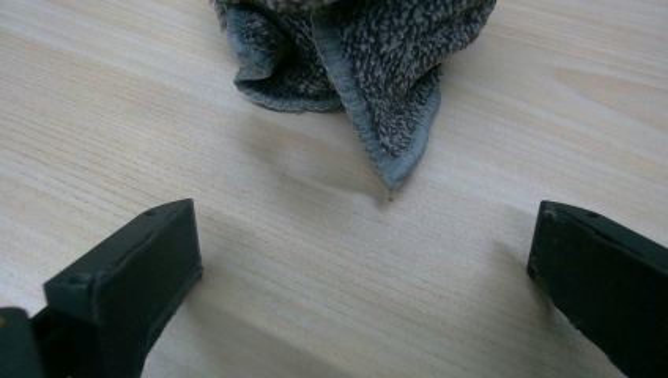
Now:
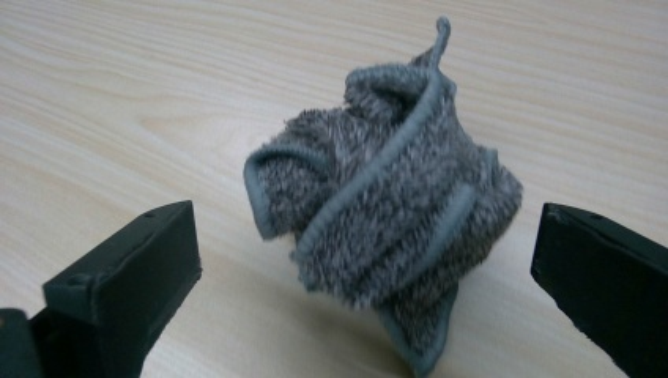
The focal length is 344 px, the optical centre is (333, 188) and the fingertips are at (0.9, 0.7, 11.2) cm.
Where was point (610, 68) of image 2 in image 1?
out of view
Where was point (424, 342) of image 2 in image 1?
[398, 144]
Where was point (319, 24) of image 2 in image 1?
out of view
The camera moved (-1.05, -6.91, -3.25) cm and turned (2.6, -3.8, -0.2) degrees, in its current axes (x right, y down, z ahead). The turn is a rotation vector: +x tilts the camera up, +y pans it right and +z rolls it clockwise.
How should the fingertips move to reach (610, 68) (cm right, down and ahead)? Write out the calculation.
Same point in image 1: out of view, so can't triangulate
Depth by eye ≈ 21.6 cm
Right of the camera ≈ 17.6 cm
Down from the camera ≈ -7.6 cm
Offset = (right, down, depth) − fingertips = (17.6, -7.6, 21.6) − (0.9, 0.7, 11.2) = (16.7, -8.3, 10.4) cm
Is that point where the fingertips would close? no
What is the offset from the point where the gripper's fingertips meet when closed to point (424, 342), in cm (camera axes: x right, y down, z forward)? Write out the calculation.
Same point in image 1: (398, 144)
Lens distortion: small
Corrected for the turn = (398, 144) rotated by (-2.6, 3.8, 0.2) degrees = (422, 160)
Shift in y = 160 − 342 = -182 px
Pixels from centre = 160 − 188 = -28 px
Depth = (focal length × move down − pixels from centre × move ahead) / shift = (344 × (-6.91) − (-28) × (-3.25)) / (-182) = (-2377.04 − 91) / (-182) = -2468.04 / (-182) = 13.6 cm
Right of the camera = (x − centre x) × depth / focal length = (424 − 333) × 13.6 / 344 = 3.6 cm
Down from the camera = (y − centre y) × depth / focal length = (342 − 188) × 13.6 / 344 = 6.1 cm
Offset = (right, down, depth) − fingertips = (3.6, 6.1, 13.6) − (0.9, 0.7, 11.2) = (2.7, 5.4, 2.4) cm
Is that point where the fingertips would close? no
